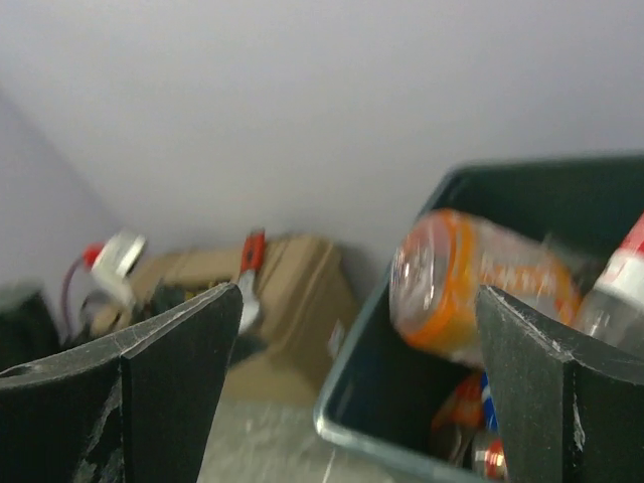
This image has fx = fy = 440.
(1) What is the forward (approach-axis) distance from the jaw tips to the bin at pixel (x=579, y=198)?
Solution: 22 cm
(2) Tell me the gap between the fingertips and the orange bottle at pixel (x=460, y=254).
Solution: 19 cm
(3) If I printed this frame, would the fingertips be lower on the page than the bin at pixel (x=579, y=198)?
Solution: yes
